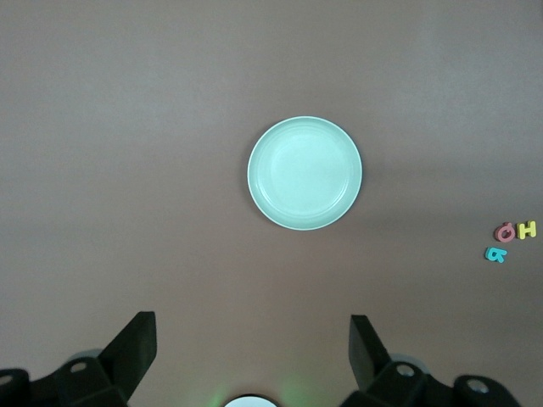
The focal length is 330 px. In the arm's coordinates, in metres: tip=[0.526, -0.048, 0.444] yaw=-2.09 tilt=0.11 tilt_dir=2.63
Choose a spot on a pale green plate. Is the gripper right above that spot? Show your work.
Pale green plate: pixel (304, 173)
Going straight down, the gripper lands at: (268, 194)
Offset right in the image ≈ 0.066 m
Offset up in the image ≈ 0.036 m
Image right, in the arm's axes = (cos(yaw), sin(yaw)) = (cos(-2.09), sin(-2.09)) = (-0.496, -0.868)
Image up, in the arm's axes = (-sin(yaw), cos(yaw)) = (0.868, -0.496)
Move = offset right × image right + offset up × image up = 0.066 × (-0.496, -0.868) + 0.036 × (0.868, -0.496) = (-0.001, -0.075) m
Target = tip + move = (0.526, -0.048) + (-0.001, -0.075) = (0.525, -0.123) m
Distance to move = √((-0.001)² + (-0.075)²) = 0.075 m
Lined up (within 0.02 m)? 0.075 ≥ 0.02, so no
